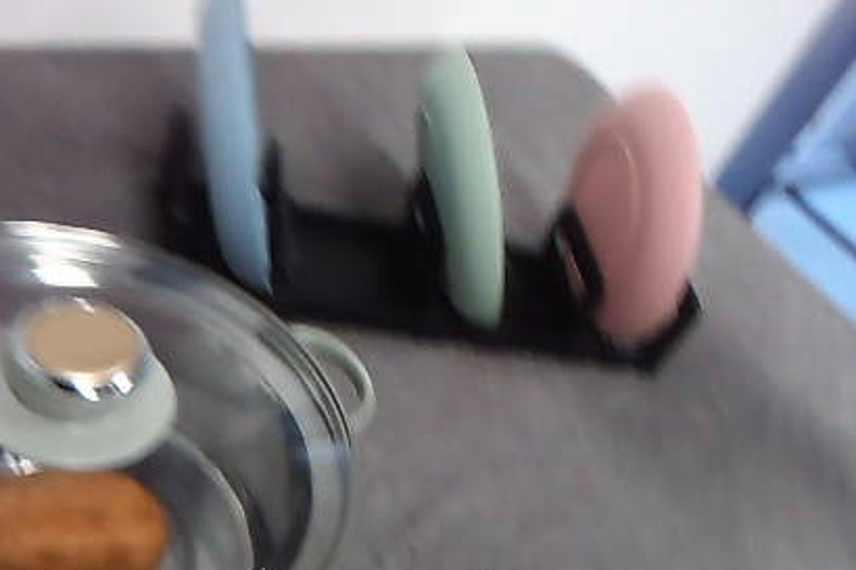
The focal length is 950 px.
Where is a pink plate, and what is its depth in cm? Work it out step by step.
Pixel: (637, 209)
Opposite edges: (618, 101), (664, 322)
Size in the image = sqrt((664 - 618)^2 + (322 - 101)^2) = 226 px
Real size: about 16.8 cm
Depth = focal length * real size / size in the image = 950 * 16.8 / 226 = 70.6 cm
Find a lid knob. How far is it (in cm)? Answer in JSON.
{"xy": [82, 355], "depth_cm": 33.5}
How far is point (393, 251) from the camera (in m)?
0.771
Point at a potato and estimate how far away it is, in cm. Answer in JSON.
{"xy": [44, 541], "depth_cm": 38.9}
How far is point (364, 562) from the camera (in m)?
0.566
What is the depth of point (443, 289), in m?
0.713
